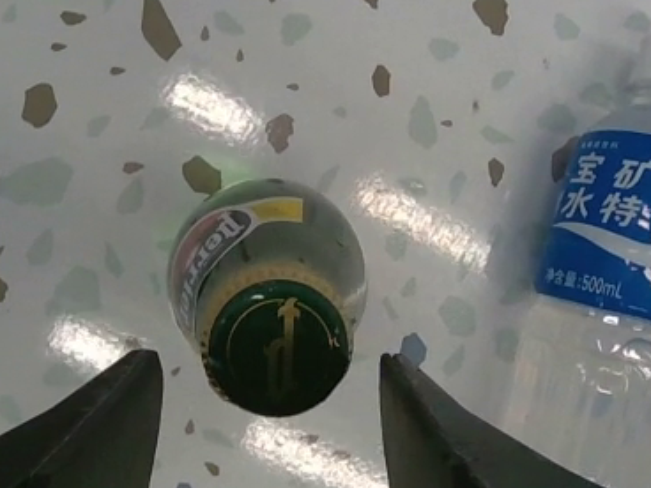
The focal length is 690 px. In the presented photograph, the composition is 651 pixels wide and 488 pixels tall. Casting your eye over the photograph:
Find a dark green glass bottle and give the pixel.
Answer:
(266,285)

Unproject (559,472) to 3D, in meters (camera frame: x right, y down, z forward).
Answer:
(0.029, 0.028, 0.085)

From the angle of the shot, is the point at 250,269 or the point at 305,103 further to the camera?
the point at 305,103

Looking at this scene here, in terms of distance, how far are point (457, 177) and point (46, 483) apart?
0.257 m

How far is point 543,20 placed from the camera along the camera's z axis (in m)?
0.312

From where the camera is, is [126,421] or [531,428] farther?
[531,428]

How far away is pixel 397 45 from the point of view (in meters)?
0.306

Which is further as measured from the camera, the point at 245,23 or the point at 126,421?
the point at 245,23

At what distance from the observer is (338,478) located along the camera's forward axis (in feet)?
1.031

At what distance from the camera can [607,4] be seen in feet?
1.031

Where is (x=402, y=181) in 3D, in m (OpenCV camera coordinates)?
(0.034, -0.028, 0.310)

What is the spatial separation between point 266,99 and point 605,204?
0.146 meters

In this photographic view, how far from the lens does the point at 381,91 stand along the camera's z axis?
0.306 meters

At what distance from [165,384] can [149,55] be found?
0.144m

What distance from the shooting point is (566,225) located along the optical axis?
0.277m

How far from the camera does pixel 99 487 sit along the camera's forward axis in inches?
3.92

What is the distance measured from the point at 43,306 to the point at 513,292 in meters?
0.210

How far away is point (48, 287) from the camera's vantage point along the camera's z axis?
0.973 ft
